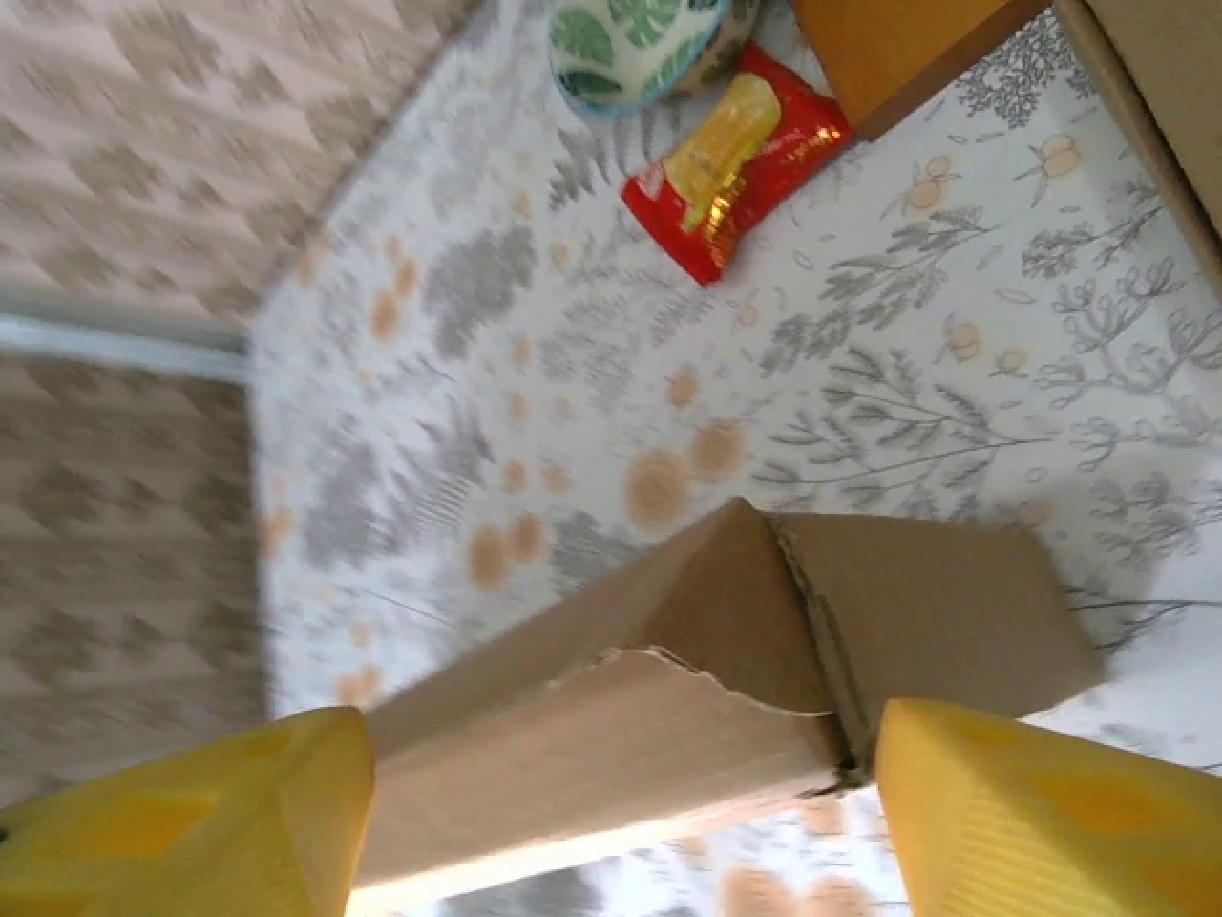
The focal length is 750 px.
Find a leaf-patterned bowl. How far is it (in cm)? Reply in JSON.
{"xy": [621, 52], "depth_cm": 38.9}
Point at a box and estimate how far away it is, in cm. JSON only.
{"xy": [711, 686], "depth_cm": 13.2}
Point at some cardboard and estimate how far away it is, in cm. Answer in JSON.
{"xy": [888, 56], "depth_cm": 28.7}
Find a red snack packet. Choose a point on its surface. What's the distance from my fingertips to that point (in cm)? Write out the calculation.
Where the fingertips would meet: at (626, 742), depth ≈ 9.3 cm
Red snack packet: at (770, 132), depth ≈ 31.9 cm
Forward = object depth − fingertip depth = 31.9 − 9.3 = 22.6 cm
Right of the fingertips ≈ 6.5 cm
Down from the fingertips ≈ -17.5 cm
Total distance = √(forward² + right² + down²) = √(22.6² + 6.5² + (-17.5)²) = 29.3 cm
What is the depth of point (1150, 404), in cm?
23.4
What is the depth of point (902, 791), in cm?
8.8
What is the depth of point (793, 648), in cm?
14.1
